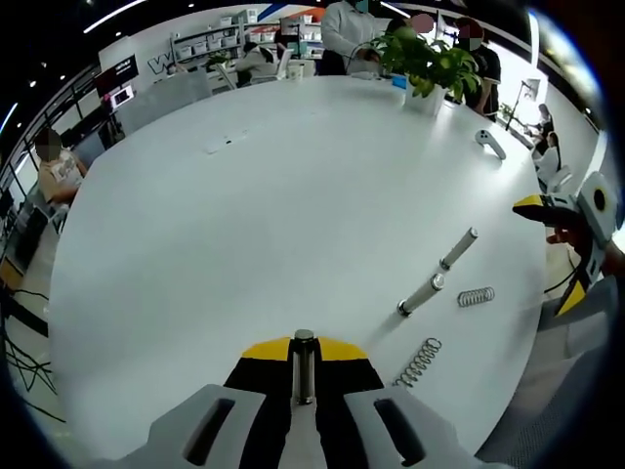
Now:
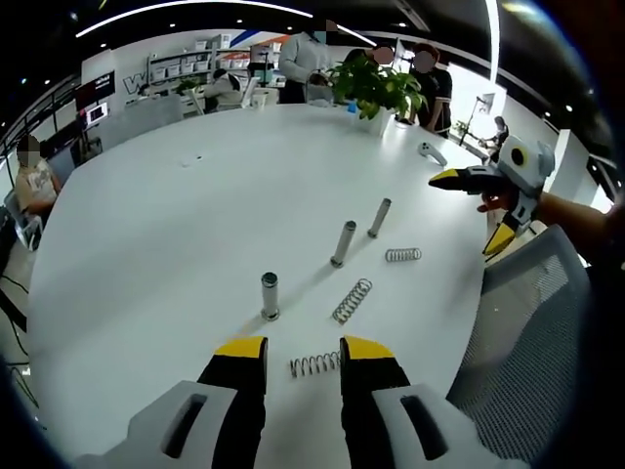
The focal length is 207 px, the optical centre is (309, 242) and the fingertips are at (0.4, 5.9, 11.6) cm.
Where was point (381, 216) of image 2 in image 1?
[461, 248]
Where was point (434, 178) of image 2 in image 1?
[517, 202]
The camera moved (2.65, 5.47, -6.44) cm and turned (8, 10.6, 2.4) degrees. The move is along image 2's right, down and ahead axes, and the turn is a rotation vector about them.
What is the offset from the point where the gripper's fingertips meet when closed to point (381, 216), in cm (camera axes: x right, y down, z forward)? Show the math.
Same point in image 1: (461, 248)
Lens distortion: large, but it mostly cancels out here
Corrected for the turn = (461, 248) rotated by (-8, -10.6, -2.4) degrees = (410, 270)
Parallax in y = 270 - 216 = 54 px
Pixels from centre = 270 - 242 = 28 px
Depth = (focal length * move down - pixels from centre * move ahead) / parallax = (207 * 5.47 - 28 * (-6.44)) / 54 = (1132.29 - (-180.32)) / 54 = 1312.61 / 54 = 24.3 cm
Right of the camera: about 8.9 cm
Down from the camera: about -3.2 cm
Offset = (right, down, depth) - fingertips = (8.9, -3.2, 24.3) - (0.4, 5.9, 11.6) = (8.5, -9.1, 12.7) cm
Is that point where the fingertips would close? no
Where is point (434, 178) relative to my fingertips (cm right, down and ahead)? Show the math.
Same point in image 1: (517, 202)
Lens distortion: too large to triangulate
Estimated depth: about 24.3 cm
Right of the camera: about 17.7 cm
Down from the camera: about -9.1 cm
Offset = (right, down, depth) - fingertips = (17.7, -9.1, 24.3) - (0.4, 5.9, 11.6) = (17.3, -15.0, 12.7) cm
Is that point where the fingertips would close? no
